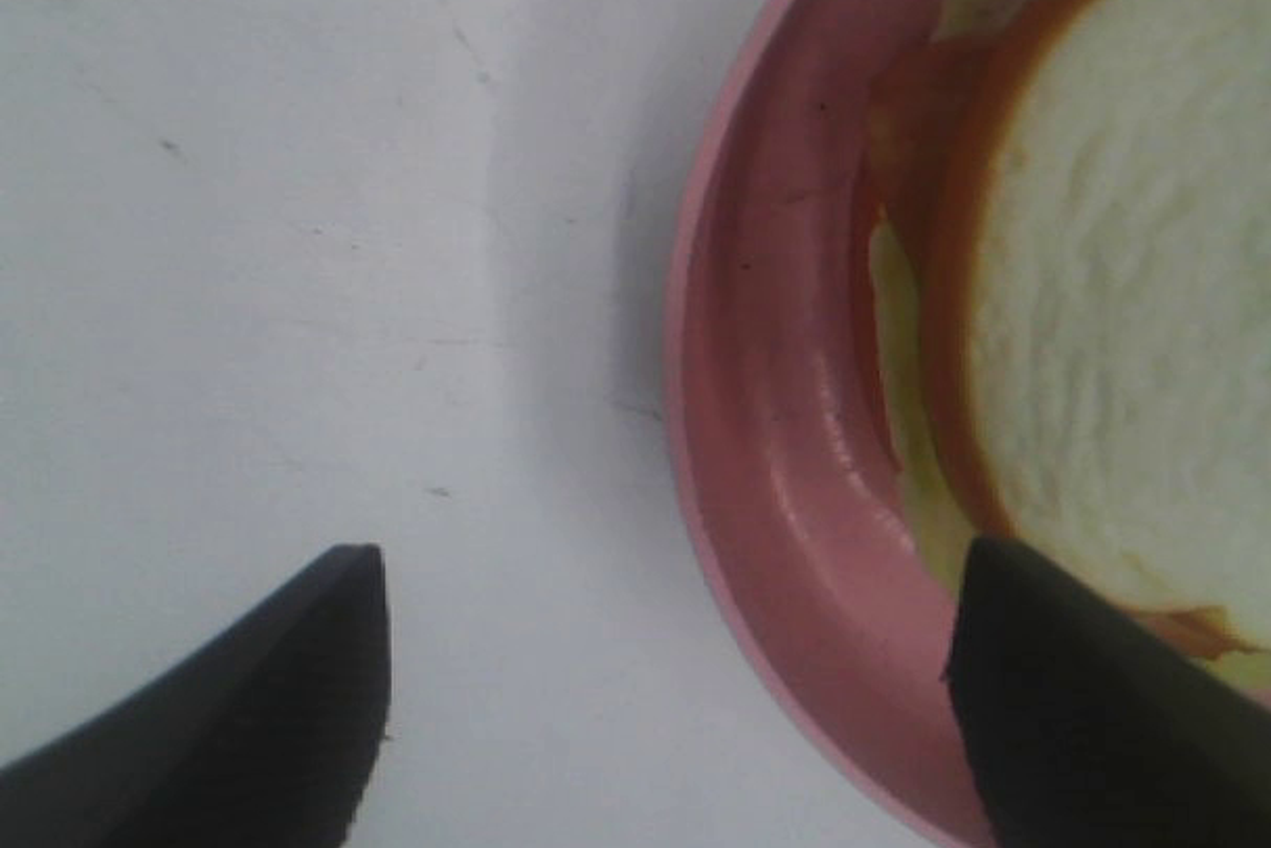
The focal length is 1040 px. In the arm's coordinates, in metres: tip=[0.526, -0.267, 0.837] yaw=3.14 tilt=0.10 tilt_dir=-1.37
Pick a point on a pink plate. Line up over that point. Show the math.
Pink plate: pixel (788, 476)
Where the gripper would land: (670, 442)
Offset right in the picture ≈ 0.022 m
Offset up in the picture ≈ -0.013 m
Picture right, in the arm's axes = (cos(yaw), sin(yaw)) = (cos(3.14), sin(3.14)) = (-1.000, 0.002)
Picture up, in the arm's axes = (-sin(yaw), cos(yaw)) = (-0.002, -1.000)
Move = offset right · picture right + offset up · picture up = 0.022 · (-1.000, 0.002) + (-0.013) · (-0.002, -1.000) = (-0.022, 0.013) m
Target = tip + move = (0.526, -0.267) + (-0.022, 0.013) = (0.504, -0.254) m
Distance to move = √((-0.022)² + 0.013²) = 0.026 m
Lined up before the move (within 0.02 m)? 0.026 ≥ 0.02, so no
